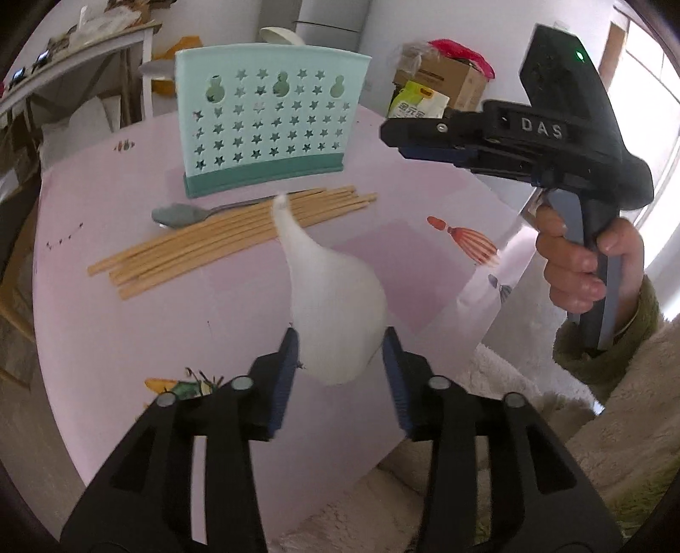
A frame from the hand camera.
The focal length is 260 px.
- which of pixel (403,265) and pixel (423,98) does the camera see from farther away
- Pixel (423,98)
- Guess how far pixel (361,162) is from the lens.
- 331 mm
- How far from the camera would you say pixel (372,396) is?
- 144 mm
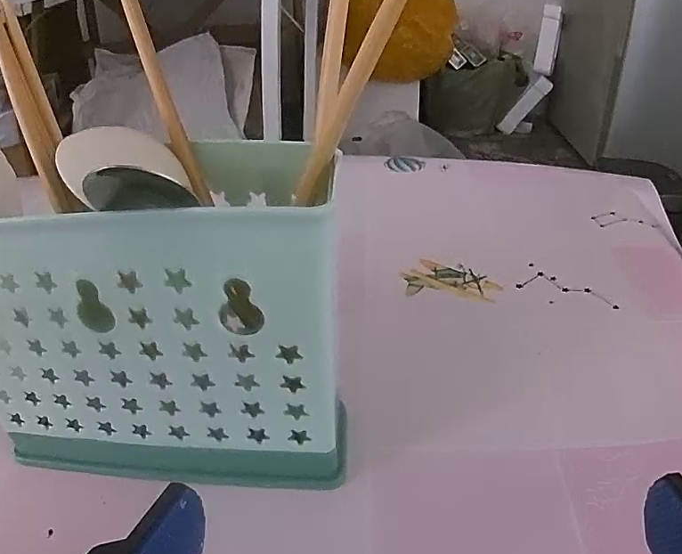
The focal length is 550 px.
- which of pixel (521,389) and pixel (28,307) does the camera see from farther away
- Pixel (521,389)
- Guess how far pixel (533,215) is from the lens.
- 469 mm
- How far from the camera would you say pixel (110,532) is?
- 224 mm
